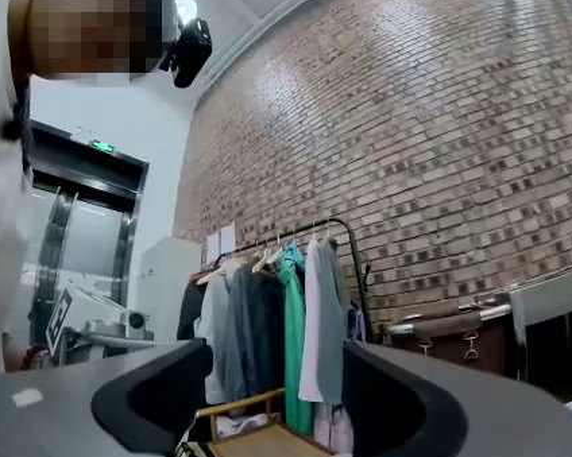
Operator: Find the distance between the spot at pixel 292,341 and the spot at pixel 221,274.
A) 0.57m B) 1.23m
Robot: A
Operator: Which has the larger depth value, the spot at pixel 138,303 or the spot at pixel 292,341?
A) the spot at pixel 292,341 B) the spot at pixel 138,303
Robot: B
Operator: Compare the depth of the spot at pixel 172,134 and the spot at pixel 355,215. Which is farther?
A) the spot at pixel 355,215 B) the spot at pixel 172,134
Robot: B
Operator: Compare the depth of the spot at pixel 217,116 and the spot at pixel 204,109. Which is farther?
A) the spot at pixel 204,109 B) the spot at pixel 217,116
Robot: A
